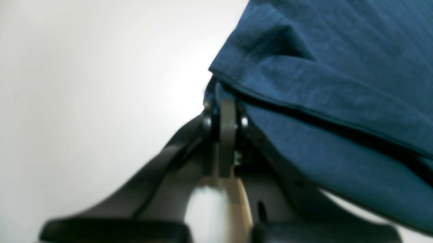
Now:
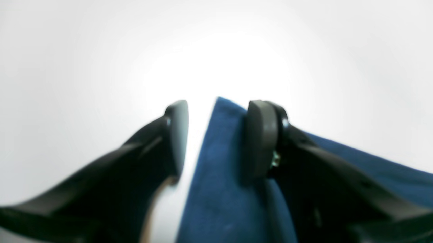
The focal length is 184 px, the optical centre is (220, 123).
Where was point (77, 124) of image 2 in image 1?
[137, 13]
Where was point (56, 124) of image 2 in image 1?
[120, 13]
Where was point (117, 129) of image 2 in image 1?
[170, 19]
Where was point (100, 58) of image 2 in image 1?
out of view
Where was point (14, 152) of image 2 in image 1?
[87, 30]
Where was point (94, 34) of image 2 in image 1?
out of view
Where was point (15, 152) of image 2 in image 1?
[88, 30]
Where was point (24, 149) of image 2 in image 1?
[96, 28]
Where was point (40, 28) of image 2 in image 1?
out of view
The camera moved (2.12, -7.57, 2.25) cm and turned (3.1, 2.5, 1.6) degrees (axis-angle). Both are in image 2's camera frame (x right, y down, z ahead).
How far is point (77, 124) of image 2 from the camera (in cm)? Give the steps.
In image 1: (137, 13)
Lens distortion: small
With the camera's turn undone = (137, 13) rotated by (-3.1, -2.5, -1.6) degrees = (127, 26)
Parallax in y = 26 - 124 = -98 px
Pixels from centre = 26 - 123 = -97 px
Depth = (focal length · move down - pixels from centre · move ahead) / parallax = (184 · (-7.57) - (-97) · 2.25) / (-98) = (-1392.88 - (-218.25)) / (-98) = -1174.63 / (-98) = 12.0 cm
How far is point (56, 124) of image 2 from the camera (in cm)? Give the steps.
In image 1: (120, 13)
Lens distortion: small
With the camera's turn undone = (120, 13) rotated by (-3.1, -2.5, -1.6) degrees = (110, 26)
Parallax in y = 26 - 124 = -98 px
Pixels from centre = 26 - 123 = -97 px
Depth = (focal length · move down - pixels from centre · move ahead) / parallax = (184 · (-7.57) - (-97) · 2.25) / (-98) = (-1392.88 - (-218.25)) / (-98) = -1174.63 / (-98) = 12.0 cm
